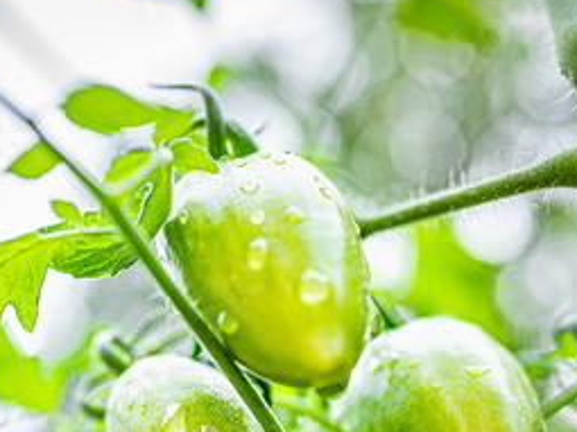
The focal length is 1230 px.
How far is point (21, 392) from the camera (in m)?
0.370
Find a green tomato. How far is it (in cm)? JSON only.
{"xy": [274, 268], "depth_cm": 23.8}
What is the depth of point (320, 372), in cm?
23.3
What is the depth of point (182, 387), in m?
0.274
